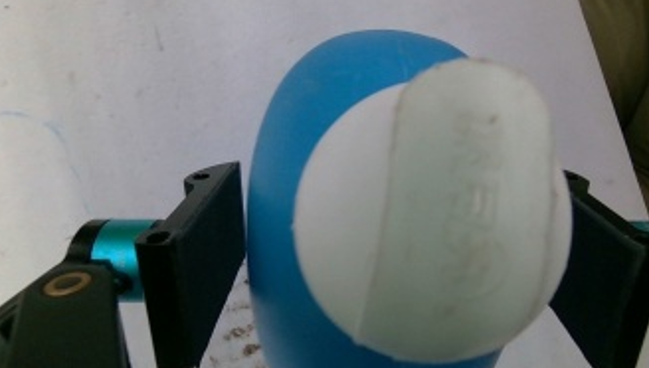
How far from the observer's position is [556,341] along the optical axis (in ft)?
0.784

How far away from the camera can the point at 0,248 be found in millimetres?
232

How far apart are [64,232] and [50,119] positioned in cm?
6.1

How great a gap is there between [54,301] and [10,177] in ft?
0.699

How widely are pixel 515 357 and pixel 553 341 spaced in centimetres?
2.4

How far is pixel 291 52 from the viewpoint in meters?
0.240

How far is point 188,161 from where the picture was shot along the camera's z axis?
0.236 m

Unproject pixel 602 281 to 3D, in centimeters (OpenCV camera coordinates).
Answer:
(5.3, 1.9, 7.9)

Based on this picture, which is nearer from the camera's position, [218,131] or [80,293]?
[80,293]

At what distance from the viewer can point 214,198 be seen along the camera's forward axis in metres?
0.090

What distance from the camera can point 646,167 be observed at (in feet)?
1.281

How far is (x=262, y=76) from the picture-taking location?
239 millimetres

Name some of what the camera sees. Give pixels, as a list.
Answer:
- white cap [438, 212]
- blue bottle [276, 143]

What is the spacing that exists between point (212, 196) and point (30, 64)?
21.0 centimetres

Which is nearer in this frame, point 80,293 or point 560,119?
point 80,293

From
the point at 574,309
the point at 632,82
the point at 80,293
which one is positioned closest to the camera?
the point at 80,293

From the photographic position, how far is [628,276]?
72 mm

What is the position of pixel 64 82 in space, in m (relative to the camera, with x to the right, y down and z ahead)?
(-0.140, -0.055, 0.236)
